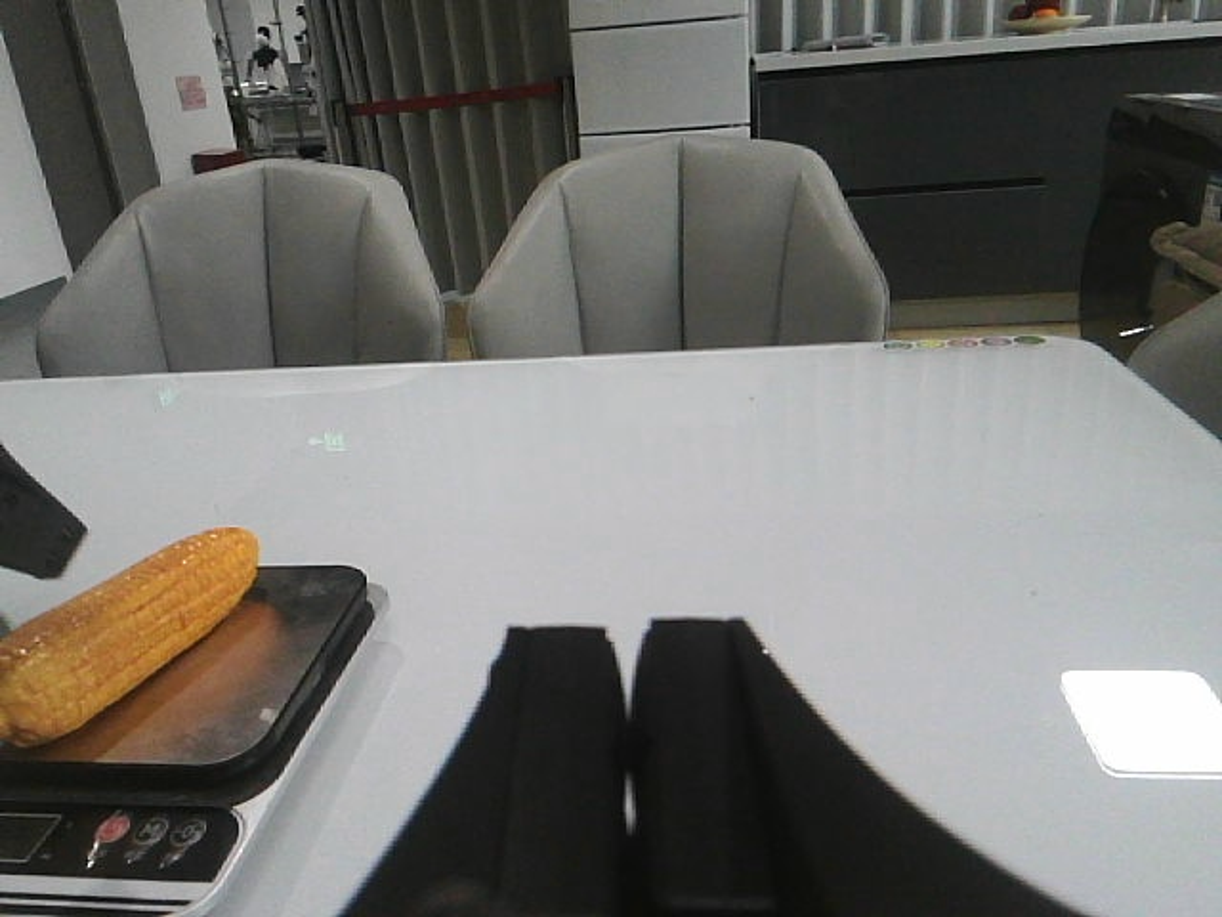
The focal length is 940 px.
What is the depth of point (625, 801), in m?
0.089
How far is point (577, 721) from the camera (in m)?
0.096
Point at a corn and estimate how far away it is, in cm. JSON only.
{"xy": [86, 650], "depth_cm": 36.6}
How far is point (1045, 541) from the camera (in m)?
0.521
